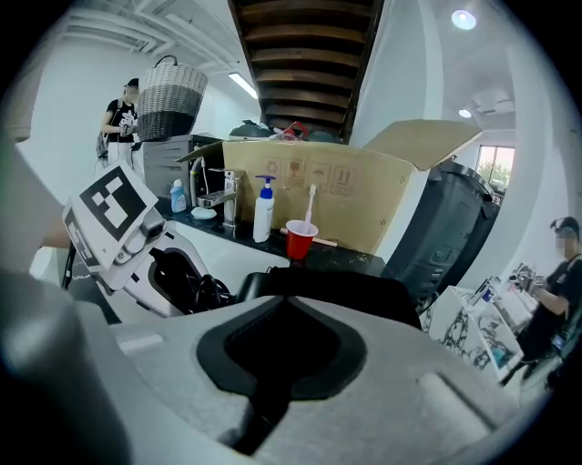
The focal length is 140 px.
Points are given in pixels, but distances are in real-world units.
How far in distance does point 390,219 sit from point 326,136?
3.650 feet

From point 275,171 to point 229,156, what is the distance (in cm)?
15.6

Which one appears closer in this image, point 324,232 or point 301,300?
point 301,300

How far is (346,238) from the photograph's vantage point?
0.401 metres

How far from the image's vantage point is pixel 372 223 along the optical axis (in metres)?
0.353

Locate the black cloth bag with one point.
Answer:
(350, 290)

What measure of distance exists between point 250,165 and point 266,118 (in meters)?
2.158

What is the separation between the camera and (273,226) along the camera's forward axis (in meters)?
0.436

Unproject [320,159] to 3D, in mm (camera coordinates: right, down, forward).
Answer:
(68, -169, 295)

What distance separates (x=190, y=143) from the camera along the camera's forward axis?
0.494m

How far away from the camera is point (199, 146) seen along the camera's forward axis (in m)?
0.546

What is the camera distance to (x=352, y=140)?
169.9 centimetres

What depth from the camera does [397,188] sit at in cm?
28.4

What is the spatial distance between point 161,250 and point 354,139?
214.0 cm

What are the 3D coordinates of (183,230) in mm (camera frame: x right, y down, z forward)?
(-362, -5, 395)

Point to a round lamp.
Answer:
(464,19)

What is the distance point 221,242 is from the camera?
0.381 metres

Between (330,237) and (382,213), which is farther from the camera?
(330,237)

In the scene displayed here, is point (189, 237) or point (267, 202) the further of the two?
point (189, 237)
